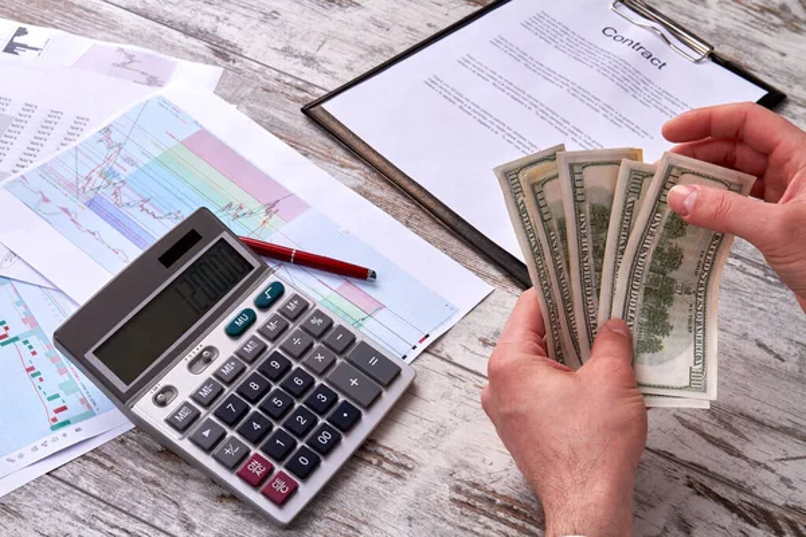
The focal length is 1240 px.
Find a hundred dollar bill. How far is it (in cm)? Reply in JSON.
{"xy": [676, 285], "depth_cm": 81.8}
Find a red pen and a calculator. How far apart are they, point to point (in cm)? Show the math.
Red pen: pixel (308, 259), depth ≈ 87.7 cm
Calculator: pixel (234, 367), depth ≈ 79.9 cm
Gap across the image ≈ 8.1 cm
Depth gap = 87.7 − 79.9 = 7.8 cm
Total distance = √(gap across the image² + depth gap²) = √(8.1² + 7.8²) = 11.2 cm
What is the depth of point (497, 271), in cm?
89.5
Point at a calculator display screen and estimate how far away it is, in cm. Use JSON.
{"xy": [173, 312], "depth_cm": 80.8}
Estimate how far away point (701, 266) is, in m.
0.81
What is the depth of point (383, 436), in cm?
81.2
